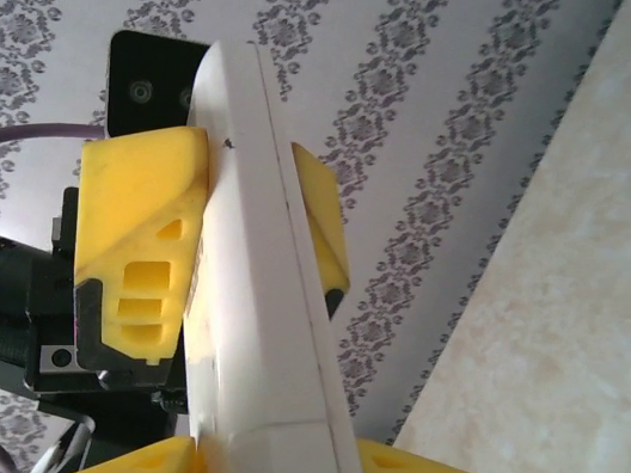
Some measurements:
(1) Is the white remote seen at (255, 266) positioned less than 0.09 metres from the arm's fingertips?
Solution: Yes
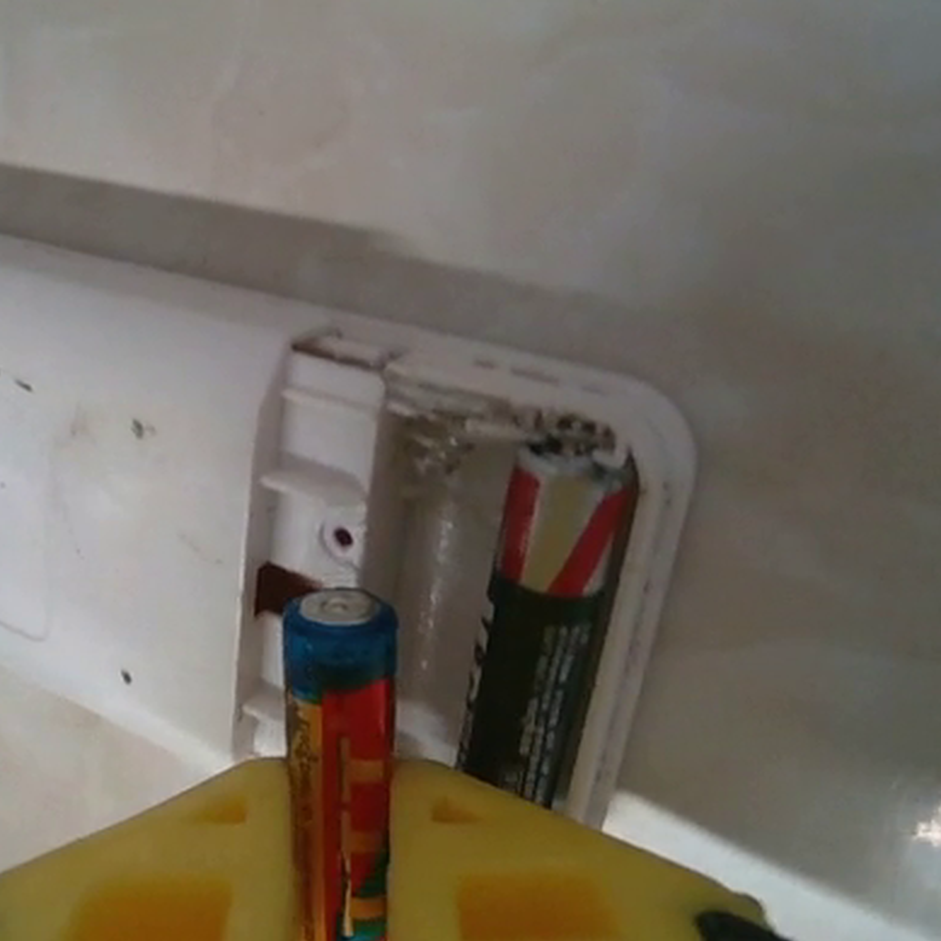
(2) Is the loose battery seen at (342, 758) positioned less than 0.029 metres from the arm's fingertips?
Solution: Yes
